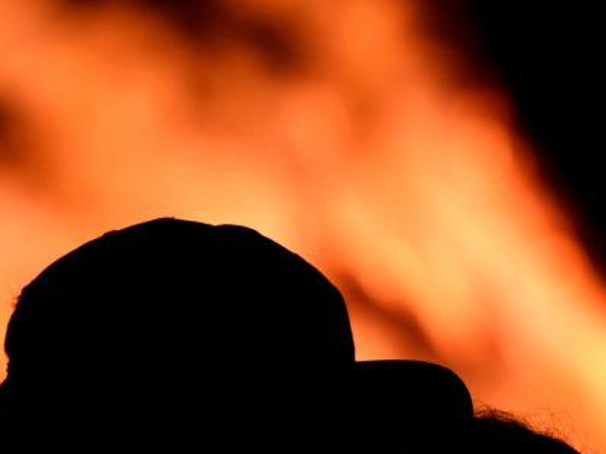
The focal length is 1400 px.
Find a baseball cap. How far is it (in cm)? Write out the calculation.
Position in the image: (220, 340)
Endpoints: (28, 285), (471, 409)
Size in pixels = sqrt((471 - 28)**2 + (409 - 285)**2) = 460 px
Real size ~ 24.0 cm
Depth = focal length * real size / size in pixels = 1400 * 24.0 / 460 = 73.0 cm
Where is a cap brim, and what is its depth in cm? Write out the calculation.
Position in the image: (396, 412)
Endpoints: (335, 445), (459, 377)
Size in pixels = sqrt((459 - 335)**2 + (445 - 377)**2) = 141 px
Real size ~ 7.9 cm
Depth = focal length * real size / size in pixels = 1400 * 7.9 / 141 = 78.4 cm
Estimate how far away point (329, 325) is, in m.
0.74
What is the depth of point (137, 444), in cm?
73.2
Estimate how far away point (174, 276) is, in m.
0.72
